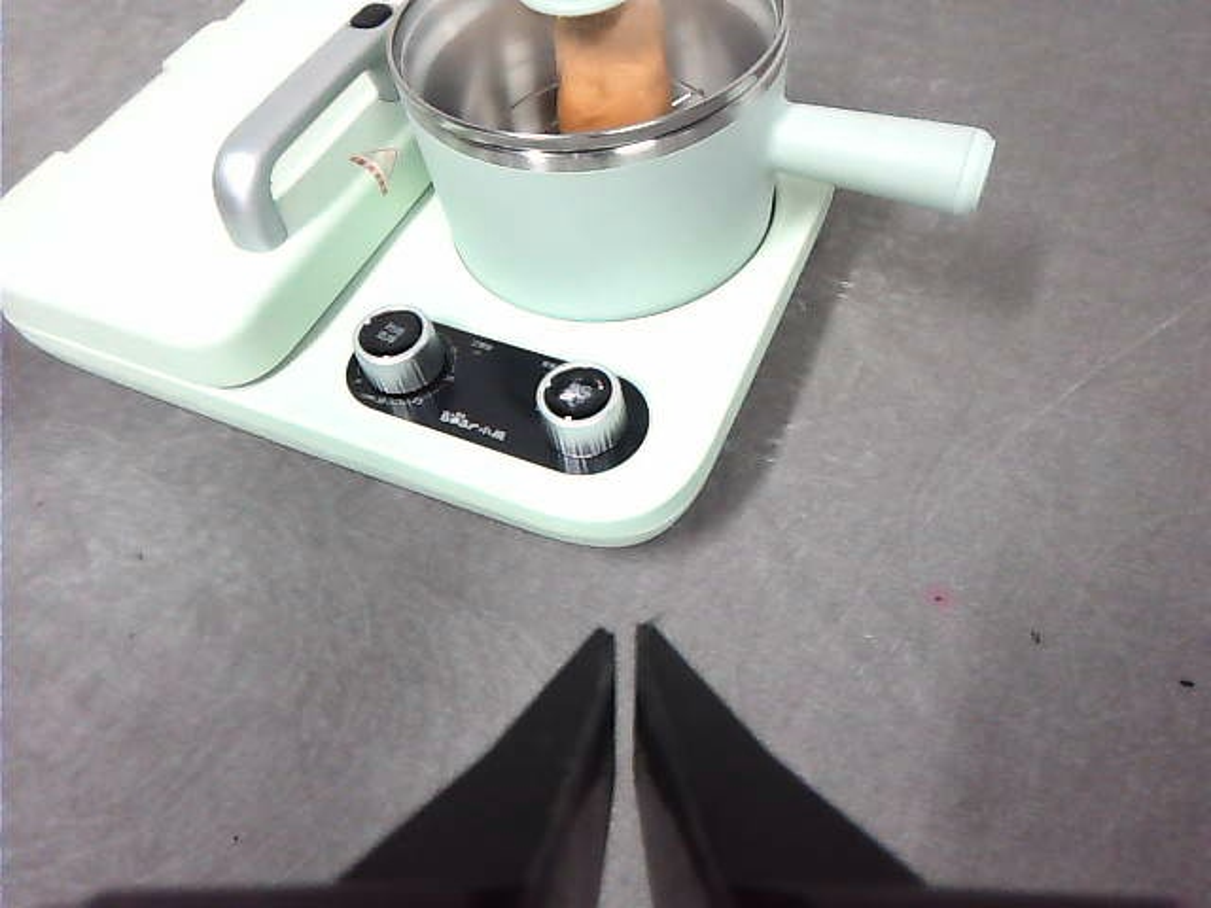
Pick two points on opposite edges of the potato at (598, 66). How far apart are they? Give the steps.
Actual span ≈ 4.1 cm
Endpoints: (560, 71), (664, 59)
Span in pixels = √((664 - 560)² + (71 - 59)²) = 105 px
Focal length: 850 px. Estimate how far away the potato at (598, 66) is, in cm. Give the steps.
Distance = focal length × actual span / span in pixels = 850 × 4.1 / 105 = 33.2 cm
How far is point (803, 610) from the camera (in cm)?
34.6
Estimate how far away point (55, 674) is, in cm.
36.1
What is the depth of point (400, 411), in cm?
34.9
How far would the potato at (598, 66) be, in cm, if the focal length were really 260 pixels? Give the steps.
Distance = focal length × actual span / span in pixels = 260 × 4.1 / 105 = 10.2 cm
